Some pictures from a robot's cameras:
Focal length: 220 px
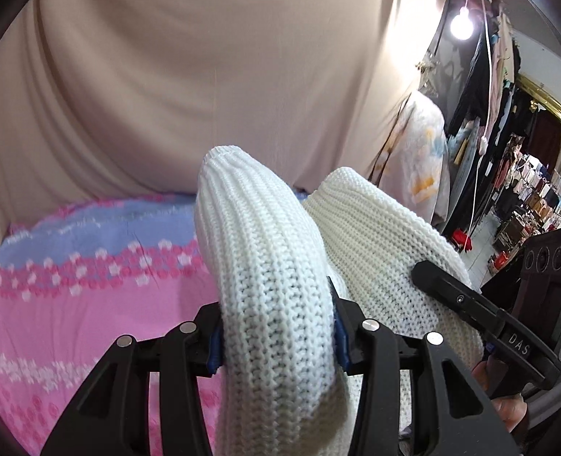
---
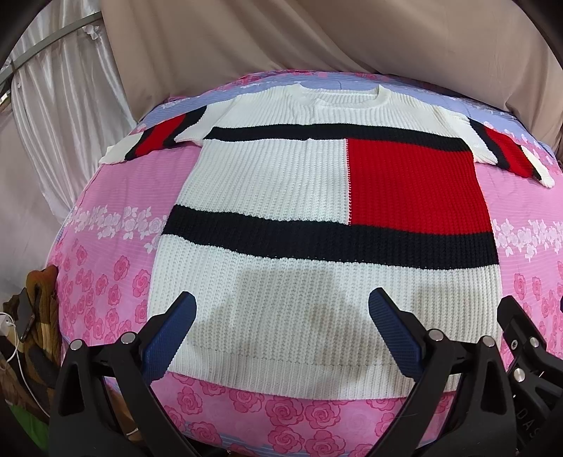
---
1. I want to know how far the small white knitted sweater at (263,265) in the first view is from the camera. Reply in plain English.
The camera sees the small white knitted sweater at (263,265) in the first view at a depth of 9.2 centimetres.
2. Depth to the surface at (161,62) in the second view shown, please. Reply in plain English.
Looking through the camera, the surface at (161,62) in the second view shown is about 44.1 centimetres away.
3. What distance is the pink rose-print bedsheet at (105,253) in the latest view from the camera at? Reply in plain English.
The pink rose-print bedsheet at (105,253) in the latest view is at a depth of 26.9 centimetres.
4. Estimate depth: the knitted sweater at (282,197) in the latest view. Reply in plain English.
The camera sees the knitted sweater at (282,197) in the latest view at a depth of 25.5 centimetres.
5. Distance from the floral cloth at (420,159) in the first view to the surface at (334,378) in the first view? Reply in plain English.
The vector from the surface at (334,378) in the first view to the floral cloth at (420,159) in the first view has a length of 74.9 centimetres.
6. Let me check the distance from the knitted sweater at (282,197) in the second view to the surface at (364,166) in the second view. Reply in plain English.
The vector from the knitted sweater at (282,197) in the second view to the surface at (364,166) in the second view has a length of 11.9 centimetres.
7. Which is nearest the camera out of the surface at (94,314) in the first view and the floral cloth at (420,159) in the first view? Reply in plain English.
For the surface at (94,314) in the first view versus the floral cloth at (420,159) in the first view, closer to the camera is the surface at (94,314) in the first view.
